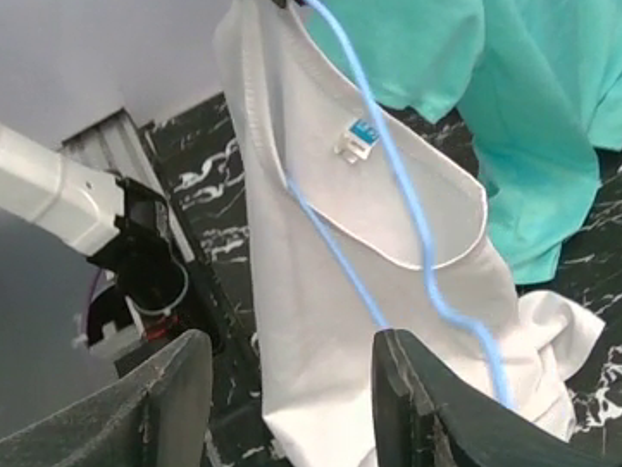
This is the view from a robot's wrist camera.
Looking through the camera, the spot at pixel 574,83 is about 63 cm away.
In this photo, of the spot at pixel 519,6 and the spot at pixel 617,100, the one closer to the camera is the spot at pixel 519,6.
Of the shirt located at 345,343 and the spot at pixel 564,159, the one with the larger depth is the spot at pixel 564,159.
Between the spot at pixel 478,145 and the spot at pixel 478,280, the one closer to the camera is the spot at pixel 478,280.
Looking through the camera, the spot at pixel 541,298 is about 57 cm away.
